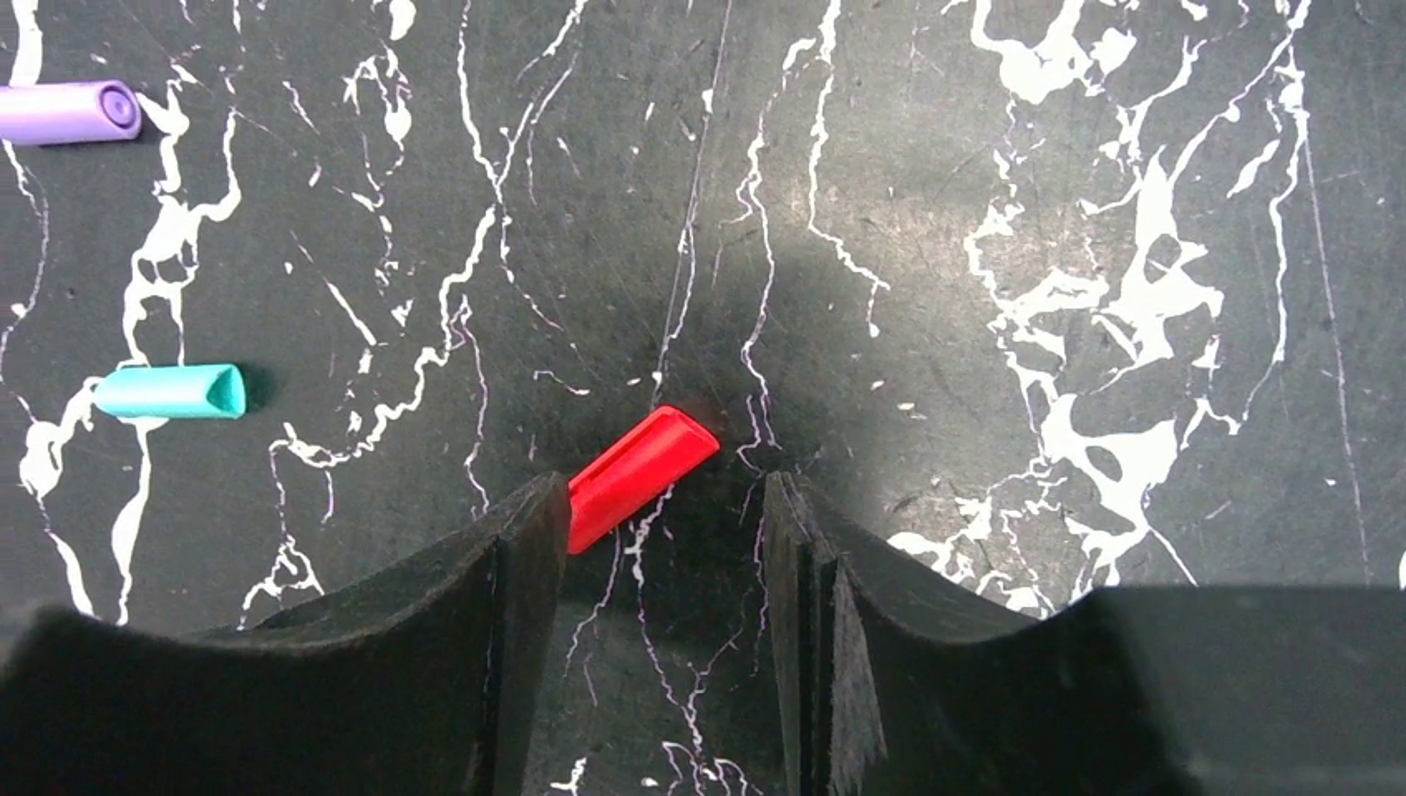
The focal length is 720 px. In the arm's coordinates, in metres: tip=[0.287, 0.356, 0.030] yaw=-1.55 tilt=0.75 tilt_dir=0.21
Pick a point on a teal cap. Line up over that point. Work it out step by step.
Teal cap: at (169, 393)
Going straight down, the gripper lands at: (670, 480)
Error right in the picture ≈ -0.117 m
Error up in the picture ≈ 0.017 m
Picture right, in the arm's axes = (cos(yaw), sin(yaw)) = (cos(-1.55), sin(-1.55)) = (0.021, -1.000)
Picture up, in the arm's axes = (-sin(yaw), cos(yaw)) = (1.000, 0.021)
Move = error right * picture right + error up * picture up = -0.117 * (0.021, -1.000) + 0.017 * (1.000, 0.021) = (0.015, 0.117) m
New position = tip + move = (0.287, 0.356) + (0.015, 0.117) = (0.302, 0.473) m
Distance to move = sqrt(0.015^2 + 0.117^2) = 0.118 m
Lined up to begin with (within 0.02 m)? 0.118 >= 0.02, so no
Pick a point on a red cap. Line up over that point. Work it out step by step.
Red cap: at (644, 470)
Going straight down, the gripper lands at: (670, 480)
Error right in the picture ≈ -0.005 m
Error up in the picture ≈ 0.002 m
Picture right, in the arm's axes = (cos(yaw), sin(yaw)) = (cos(-1.55), sin(-1.55)) = (0.021, -1.000)
Picture up, in the arm's axes = (-sin(yaw), cos(yaw)) = (1.000, 0.021)
Move = error right * picture right + error up * picture up = -0.005 * (0.021, -1.000) + 0.002 * (1.000, 0.021) = (0.002, 0.005) m
New position = tip + move = (0.287, 0.356) + (0.002, 0.005) = (0.289, 0.361) m
Distance to move = sqrt(0.002^2 + 0.005^2) = 0.005 m
Lined up to begin with (within 0.02 m)? 0.005 < 0.02, so yes
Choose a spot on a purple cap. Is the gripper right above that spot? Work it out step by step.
Purple cap: at (67, 111)
Going straight down, the gripper lands at: (670, 480)
Error right in the picture ≈ -0.134 m
Error up in the picture ≈ 0.080 m
Picture right, in the arm's axes = (cos(yaw), sin(yaw)) = (cos(-1.55), sin(-1.55)) = (0.021, -1.000)
Picture up, in the arm's axes = (-sin(yaw), cos(yaw)) = (1.000, 0.021)
Move = error right * picture right + error up * picture up = -0.134 * (0.021, -1.000) + 0.080 * (1.000, 0.021) = (0.077, 0.136) m
New position = tip + move = (0.287, 0.356) + (0.077, 0.136) = (0.364, 0.492) m
Distance to move = sqrt(0.077^2 + 0.136^2) = 0.156 m
Lined up (within 0.02 m)? 0.156 >= 0.02, so no
